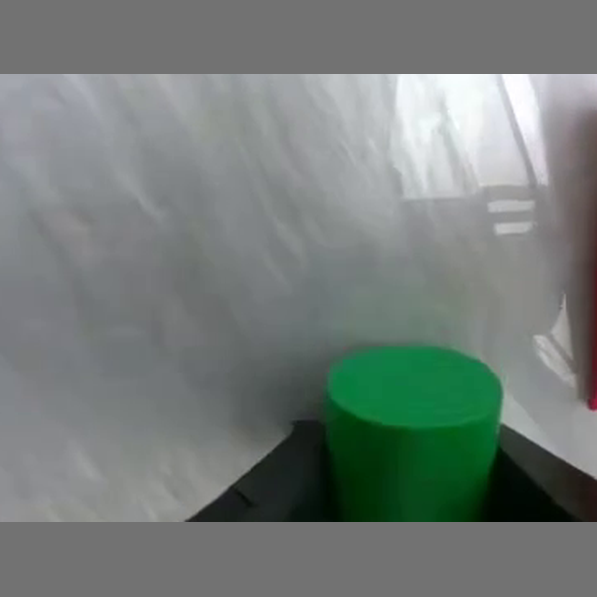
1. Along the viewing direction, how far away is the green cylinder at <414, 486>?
81mm
